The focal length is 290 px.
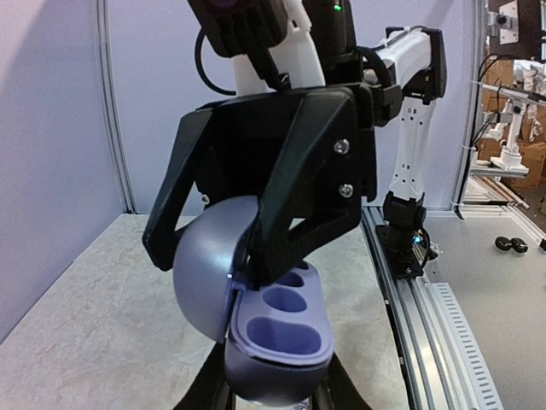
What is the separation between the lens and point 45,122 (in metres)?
0.514

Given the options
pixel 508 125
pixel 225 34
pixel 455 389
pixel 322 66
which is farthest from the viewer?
pixel 508 125

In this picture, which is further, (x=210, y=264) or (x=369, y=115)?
(x=369, y=115)

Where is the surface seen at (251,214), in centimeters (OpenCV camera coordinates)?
(-0.6, 0.4, 9.2)

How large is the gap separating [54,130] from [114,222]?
331mm

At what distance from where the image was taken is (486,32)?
53.2 centimetres

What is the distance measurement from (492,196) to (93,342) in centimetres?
122.4

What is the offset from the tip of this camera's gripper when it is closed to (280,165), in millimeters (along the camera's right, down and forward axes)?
(3, -65, 4)

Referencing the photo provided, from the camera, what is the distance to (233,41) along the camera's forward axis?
114mm

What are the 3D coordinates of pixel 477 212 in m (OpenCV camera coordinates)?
(0.643, 0.035, 0.747)

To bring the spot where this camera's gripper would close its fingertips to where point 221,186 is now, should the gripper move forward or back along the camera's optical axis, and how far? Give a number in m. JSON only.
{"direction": "forward", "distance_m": 0.054}

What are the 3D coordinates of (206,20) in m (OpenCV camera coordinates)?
(-0.029, -0.080, 0.110)

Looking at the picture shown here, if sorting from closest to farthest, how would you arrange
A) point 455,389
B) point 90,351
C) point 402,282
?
point 455,389, point 90,351, point 402,282

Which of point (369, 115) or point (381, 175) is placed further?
point (381, 175)

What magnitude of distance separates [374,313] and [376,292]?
0.055 meters

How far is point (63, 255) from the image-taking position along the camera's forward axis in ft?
1.912

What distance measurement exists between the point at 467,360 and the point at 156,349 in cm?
49.1

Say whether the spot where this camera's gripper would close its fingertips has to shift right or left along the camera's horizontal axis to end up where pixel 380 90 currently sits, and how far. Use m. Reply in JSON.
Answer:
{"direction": "right", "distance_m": 0.092}

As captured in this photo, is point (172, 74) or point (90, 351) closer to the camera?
point (90, 351)

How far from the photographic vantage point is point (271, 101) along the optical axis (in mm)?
130

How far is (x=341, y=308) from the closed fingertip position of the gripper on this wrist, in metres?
0.420

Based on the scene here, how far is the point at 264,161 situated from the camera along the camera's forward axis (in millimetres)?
152

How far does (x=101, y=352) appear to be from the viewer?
1.239 ft

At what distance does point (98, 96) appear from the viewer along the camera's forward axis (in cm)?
70.2

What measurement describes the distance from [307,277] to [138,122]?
828 mm

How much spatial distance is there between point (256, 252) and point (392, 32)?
0.452m

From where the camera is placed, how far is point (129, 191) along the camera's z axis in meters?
0.868
